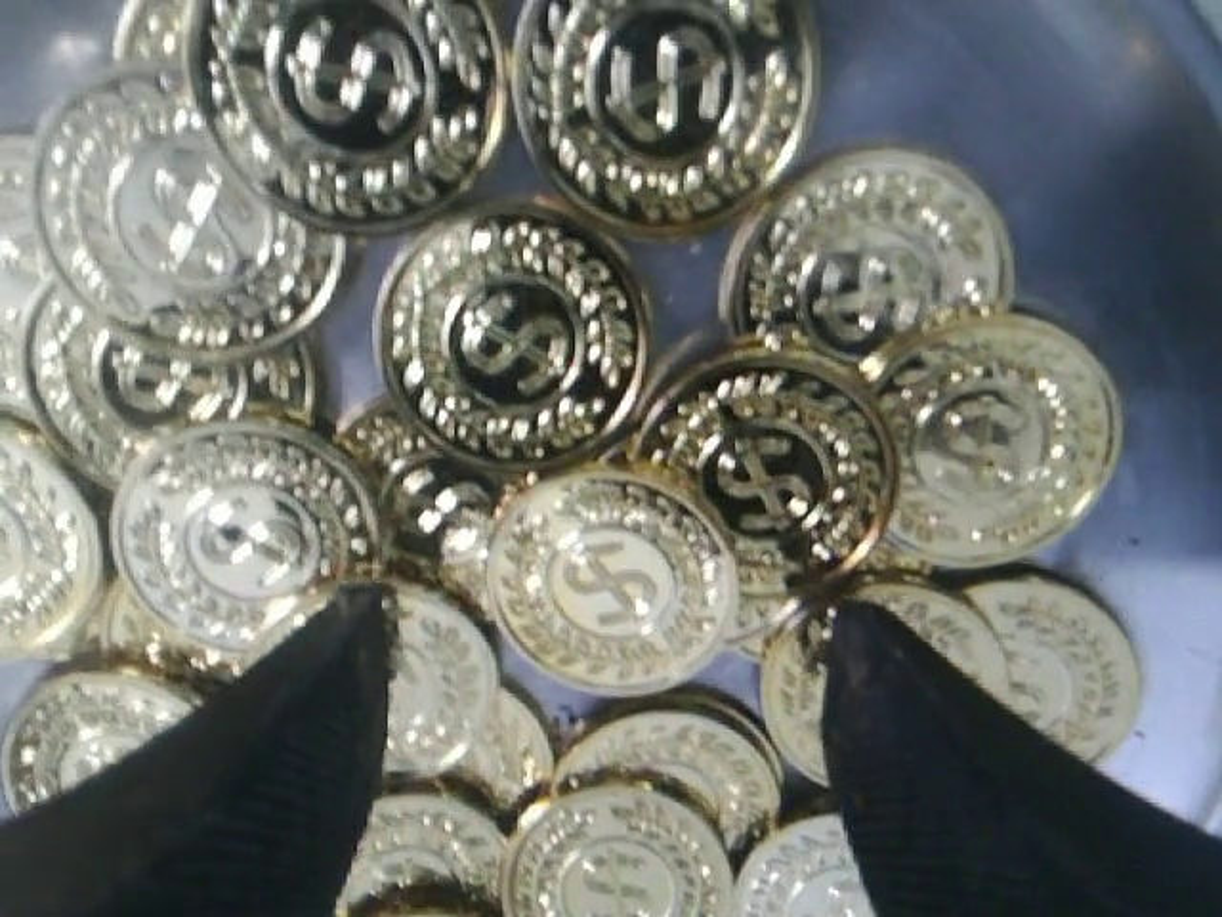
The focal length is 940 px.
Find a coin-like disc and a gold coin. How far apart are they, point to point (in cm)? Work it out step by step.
Coin-like disc: pixel (999, 405), depth ≈ 11.9 cm
Gold coin: pixel (884, 243), depth ≈ 11.3 cm
Difference in the image plane ≈ 2.5 cm
Depth difference = 11.9 − 11.3 = 0.6 cm
Straight-line distance = √(difference in the image plane² + depth difference²) = √(2.5² + 0.6²) = 2.6 cm
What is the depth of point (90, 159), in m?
0.107
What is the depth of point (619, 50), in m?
0.105
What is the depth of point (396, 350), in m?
0.118
